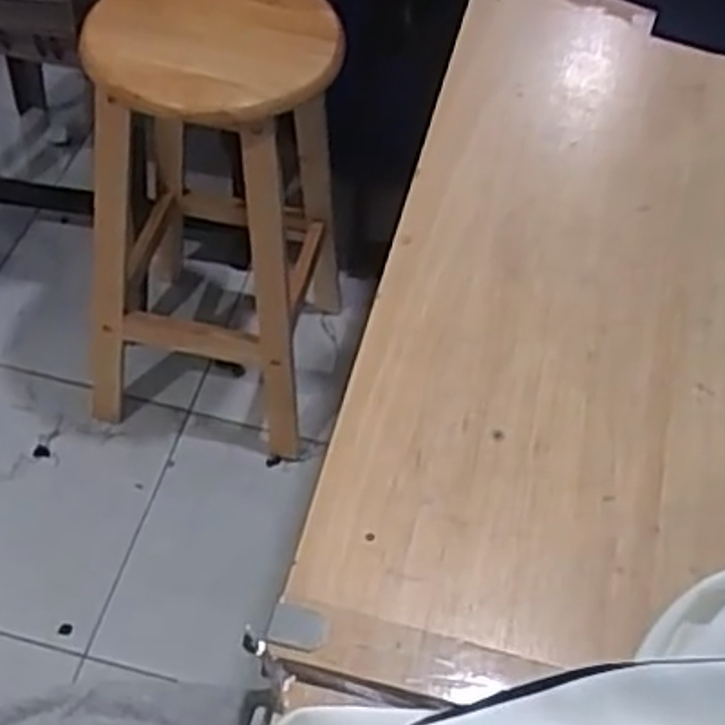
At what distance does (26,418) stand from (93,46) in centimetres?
67.7

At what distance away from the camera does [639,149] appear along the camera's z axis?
2.550 feet

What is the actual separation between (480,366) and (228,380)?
1050 mm

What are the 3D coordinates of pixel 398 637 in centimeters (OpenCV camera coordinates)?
(1.8, 13.6, 51.2)

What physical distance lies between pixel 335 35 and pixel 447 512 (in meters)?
0.803

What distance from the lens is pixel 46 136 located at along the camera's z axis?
6.991ft

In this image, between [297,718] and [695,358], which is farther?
[695,358]

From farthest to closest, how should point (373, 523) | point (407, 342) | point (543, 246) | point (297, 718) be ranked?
point (543, 246) > point (407, 342) > point (373, 523) > point (297, 718)

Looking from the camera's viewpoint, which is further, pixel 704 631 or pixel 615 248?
pixel 615 248

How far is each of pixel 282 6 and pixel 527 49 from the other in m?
0.461

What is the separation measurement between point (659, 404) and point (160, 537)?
1017 millimetres

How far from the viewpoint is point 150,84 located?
1143mm

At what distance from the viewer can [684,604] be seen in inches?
20.03

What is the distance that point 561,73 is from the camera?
0.862 metres

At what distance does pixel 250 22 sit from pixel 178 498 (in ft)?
2.285

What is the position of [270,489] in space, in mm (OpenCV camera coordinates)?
(-139, 190, 1547)

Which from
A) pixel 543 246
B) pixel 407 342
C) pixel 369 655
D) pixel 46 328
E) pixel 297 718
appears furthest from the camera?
pixel 46 328

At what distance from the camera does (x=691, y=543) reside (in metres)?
0.561

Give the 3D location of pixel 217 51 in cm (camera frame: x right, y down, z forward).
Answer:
(-16.9, -36.2, 118.9)

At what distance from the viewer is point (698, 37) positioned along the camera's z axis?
0.887m

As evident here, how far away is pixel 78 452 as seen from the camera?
157.5 centimetres

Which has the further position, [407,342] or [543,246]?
[543,246]

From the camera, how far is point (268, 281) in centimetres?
135.9
